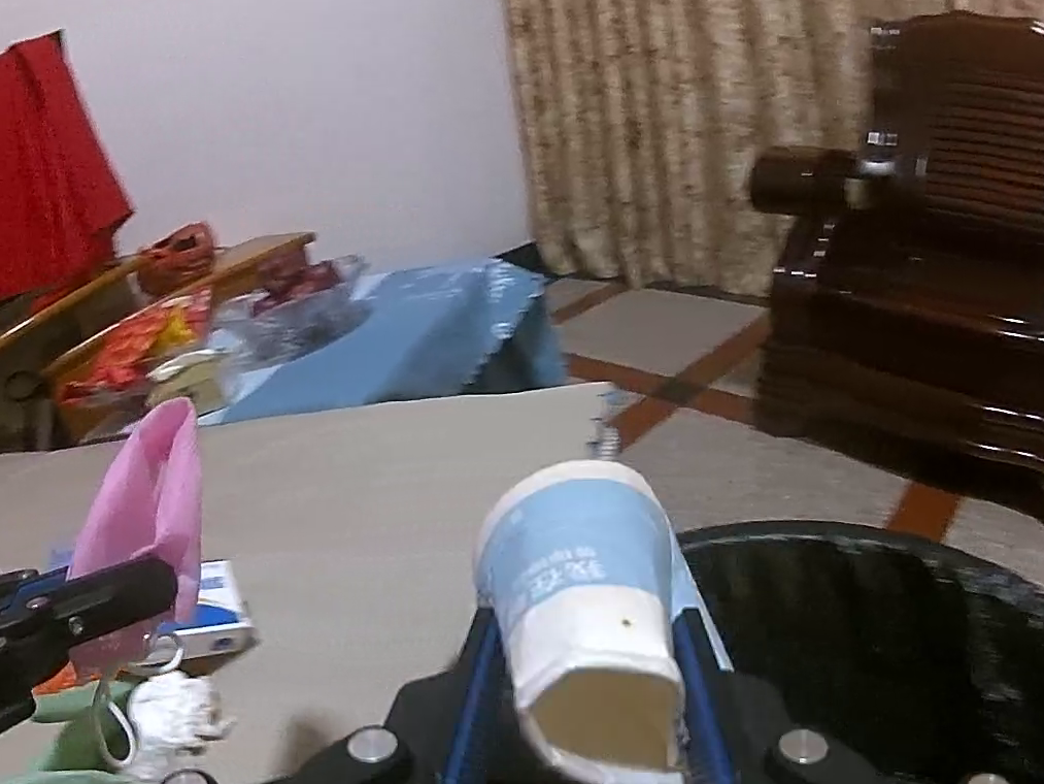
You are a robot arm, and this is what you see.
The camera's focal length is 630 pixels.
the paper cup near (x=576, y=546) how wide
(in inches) approx. 1.1 in
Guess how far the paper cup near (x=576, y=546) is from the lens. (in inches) approx. 4.5 in
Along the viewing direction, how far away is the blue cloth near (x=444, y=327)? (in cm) approx. 89.9 cm
